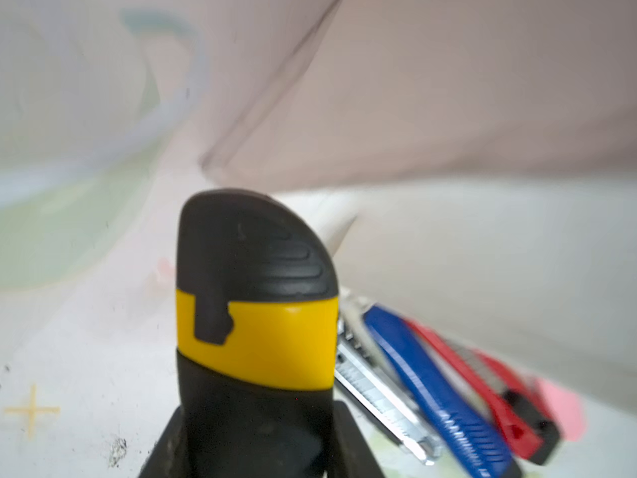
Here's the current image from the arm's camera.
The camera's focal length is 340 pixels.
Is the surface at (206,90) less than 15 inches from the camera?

Yes.

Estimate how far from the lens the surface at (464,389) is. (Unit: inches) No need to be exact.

10 inches.

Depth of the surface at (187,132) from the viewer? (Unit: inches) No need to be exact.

8 inches.

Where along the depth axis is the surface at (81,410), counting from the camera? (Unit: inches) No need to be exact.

8 inches.

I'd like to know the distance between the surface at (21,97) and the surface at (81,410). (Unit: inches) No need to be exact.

7 inches.

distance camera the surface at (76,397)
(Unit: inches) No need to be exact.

7 inches.

